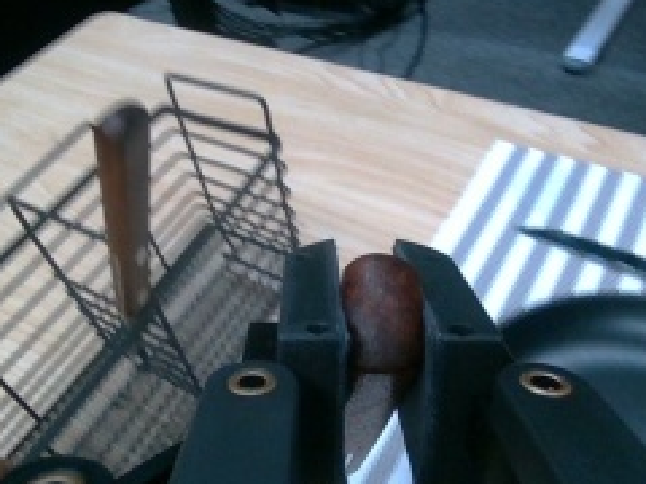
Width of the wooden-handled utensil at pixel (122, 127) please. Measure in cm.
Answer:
1.5 cm.
